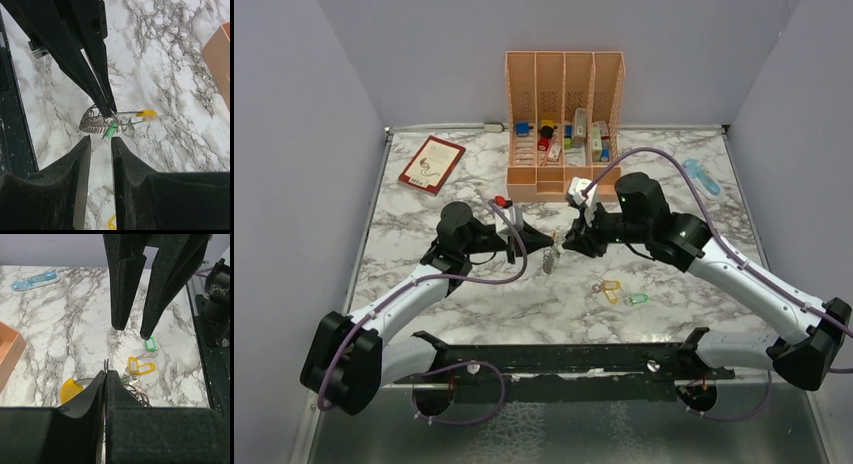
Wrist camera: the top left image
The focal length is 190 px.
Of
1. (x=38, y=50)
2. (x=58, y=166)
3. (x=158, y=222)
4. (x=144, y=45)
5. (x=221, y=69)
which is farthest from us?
(x=144, y=45)

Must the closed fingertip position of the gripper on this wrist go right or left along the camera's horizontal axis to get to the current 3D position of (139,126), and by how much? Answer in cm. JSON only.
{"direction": "right", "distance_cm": 6.2}

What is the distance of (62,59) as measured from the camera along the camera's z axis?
0.140 m

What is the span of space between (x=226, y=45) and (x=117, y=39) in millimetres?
225

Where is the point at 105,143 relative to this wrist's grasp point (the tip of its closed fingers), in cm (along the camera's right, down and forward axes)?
(-0.8, 4.1, 24.1)

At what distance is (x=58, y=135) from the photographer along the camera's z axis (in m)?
0.395

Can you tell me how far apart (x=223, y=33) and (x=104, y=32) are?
0.875 feet

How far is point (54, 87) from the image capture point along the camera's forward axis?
417 millimetres

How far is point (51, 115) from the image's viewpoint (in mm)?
404

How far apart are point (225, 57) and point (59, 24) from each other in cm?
34.7

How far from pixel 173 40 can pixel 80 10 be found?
0.369 m

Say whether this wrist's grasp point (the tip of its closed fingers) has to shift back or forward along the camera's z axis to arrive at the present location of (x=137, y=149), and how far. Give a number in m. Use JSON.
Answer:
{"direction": "forward", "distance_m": 0.238}

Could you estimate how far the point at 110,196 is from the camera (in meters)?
0.368

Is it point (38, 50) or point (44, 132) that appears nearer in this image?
point (38, 50)

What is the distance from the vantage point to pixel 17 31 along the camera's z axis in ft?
1.474

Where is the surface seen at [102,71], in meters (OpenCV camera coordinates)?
(-0.010, -0.036, 0.154)

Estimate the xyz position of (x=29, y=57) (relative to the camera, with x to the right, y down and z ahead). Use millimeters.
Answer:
(-199, -135, 434)

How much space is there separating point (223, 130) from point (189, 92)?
0.343 ft

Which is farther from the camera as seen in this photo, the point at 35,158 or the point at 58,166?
the point at 35,158

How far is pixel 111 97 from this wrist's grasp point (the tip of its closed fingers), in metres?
0.041

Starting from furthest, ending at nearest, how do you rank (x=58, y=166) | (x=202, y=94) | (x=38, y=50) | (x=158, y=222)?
1. (x=202, y=94)
2. (x=38, y=50)
3. (x=58, y=166)
4. (x=158, y=222)

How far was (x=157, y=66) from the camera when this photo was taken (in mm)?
426

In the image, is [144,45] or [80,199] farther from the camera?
[144,45]

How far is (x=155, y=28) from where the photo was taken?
0.447 m

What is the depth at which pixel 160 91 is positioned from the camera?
1.357ft

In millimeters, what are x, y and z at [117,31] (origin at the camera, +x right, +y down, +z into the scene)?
(5, -198, 446)

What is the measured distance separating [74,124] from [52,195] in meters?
0.357
